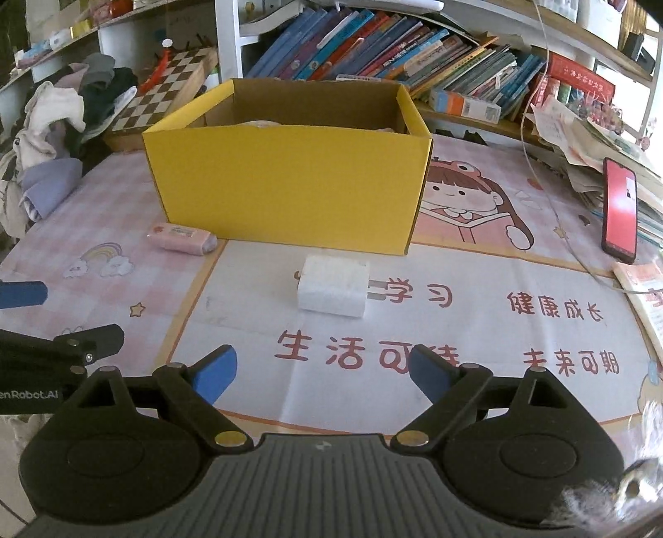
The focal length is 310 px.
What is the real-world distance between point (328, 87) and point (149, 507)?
42.4cm

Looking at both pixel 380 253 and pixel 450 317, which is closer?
pixel 450 317

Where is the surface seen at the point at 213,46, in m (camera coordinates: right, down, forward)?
(-0.229, -0.494, 0.503)

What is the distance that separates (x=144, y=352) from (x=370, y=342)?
0.172 metres

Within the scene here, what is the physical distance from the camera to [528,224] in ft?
1.075

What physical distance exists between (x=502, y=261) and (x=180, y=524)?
1.072 feet

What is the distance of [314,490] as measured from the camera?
41 millimetres

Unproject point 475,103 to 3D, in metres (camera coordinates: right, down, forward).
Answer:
(0.304, -0.336, 0.480)

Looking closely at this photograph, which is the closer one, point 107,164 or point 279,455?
point 279,455

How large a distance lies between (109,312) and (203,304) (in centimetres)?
9.4

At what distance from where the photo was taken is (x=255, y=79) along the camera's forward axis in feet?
1.146

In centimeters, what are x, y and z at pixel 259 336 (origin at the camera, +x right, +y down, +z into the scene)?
(-4.4, 4.5, 22.0)

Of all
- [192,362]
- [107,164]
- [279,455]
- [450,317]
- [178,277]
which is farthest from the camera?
[107,164]

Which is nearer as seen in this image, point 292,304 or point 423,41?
point 292,304

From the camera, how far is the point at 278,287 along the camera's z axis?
0.830ft

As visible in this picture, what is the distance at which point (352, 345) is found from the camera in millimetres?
216

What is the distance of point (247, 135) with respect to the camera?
0.680ft

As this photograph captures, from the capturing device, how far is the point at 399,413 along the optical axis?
0.593 ft

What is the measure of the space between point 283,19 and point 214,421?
2.112ft

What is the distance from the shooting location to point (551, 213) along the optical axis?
1.158 feet

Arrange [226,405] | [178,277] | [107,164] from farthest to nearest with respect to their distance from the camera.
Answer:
[107,164]
[178,277]
[226,405]

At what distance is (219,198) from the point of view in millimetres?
255

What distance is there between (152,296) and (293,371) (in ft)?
0.469
